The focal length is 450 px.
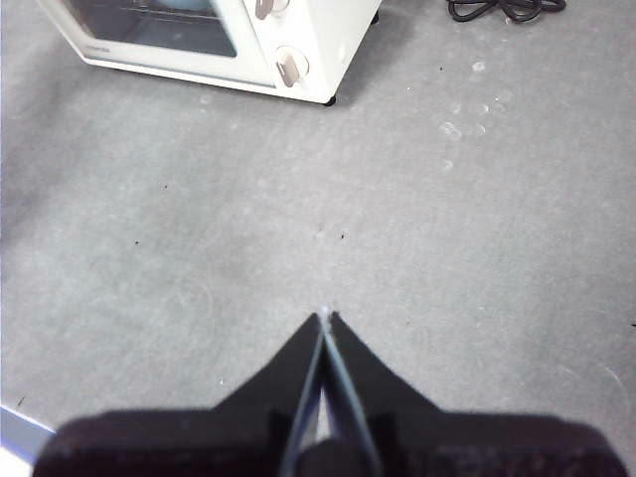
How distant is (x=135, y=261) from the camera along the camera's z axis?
466 mm

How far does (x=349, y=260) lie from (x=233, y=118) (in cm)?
24.5

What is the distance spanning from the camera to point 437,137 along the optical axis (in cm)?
47.3

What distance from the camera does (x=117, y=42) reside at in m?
0.539

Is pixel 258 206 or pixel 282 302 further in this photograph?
pixel 258 206

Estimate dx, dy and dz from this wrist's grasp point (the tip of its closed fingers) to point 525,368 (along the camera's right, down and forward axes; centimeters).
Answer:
(15.5, 7.6, 21.5)

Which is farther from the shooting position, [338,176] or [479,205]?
[338,176]

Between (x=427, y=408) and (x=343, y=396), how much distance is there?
1.8 cm

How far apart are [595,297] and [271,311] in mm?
273

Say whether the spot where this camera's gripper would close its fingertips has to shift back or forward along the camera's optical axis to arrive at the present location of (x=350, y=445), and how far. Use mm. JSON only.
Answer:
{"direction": "back", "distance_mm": 48}

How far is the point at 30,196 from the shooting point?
0.541 m

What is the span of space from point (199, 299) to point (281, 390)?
36.5cm

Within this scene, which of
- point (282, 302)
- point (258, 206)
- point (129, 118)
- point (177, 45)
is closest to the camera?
point (282, 302)

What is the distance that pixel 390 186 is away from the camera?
0.455m

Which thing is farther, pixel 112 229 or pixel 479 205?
pixel 112 229

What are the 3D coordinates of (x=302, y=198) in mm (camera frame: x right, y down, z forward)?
(-24, -41, 468)

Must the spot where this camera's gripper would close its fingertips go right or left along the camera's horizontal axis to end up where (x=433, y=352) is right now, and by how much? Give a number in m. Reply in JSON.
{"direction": "right", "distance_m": 0.089}

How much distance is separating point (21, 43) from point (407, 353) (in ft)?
2.513

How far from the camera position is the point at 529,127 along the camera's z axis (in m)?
0.457

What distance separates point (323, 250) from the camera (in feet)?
1.420

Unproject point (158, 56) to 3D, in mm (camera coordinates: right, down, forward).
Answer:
(-199, -215, 535)

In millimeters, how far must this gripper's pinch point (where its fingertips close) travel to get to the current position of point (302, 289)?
285

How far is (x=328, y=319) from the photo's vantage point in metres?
0.121

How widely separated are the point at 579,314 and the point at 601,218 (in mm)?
95

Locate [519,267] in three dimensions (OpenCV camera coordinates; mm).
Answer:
(167, 27, 389)

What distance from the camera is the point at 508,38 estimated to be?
52.5cm

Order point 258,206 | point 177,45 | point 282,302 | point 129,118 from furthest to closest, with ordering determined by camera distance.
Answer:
1. point 129,118
2. point 177,45
3. point 258,206
4. point 282,302
